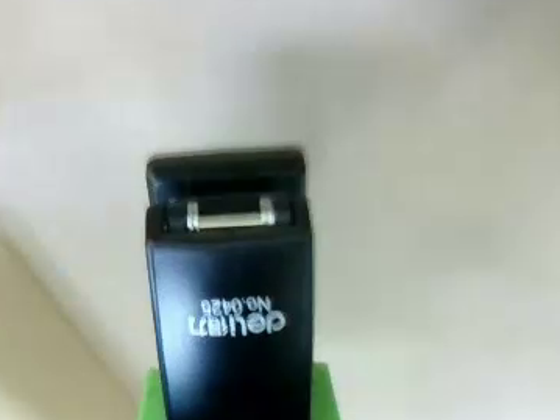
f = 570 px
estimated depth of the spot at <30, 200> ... 23.7 cm
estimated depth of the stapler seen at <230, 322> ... 9.8 cm
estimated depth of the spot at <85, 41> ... 17.4 cm
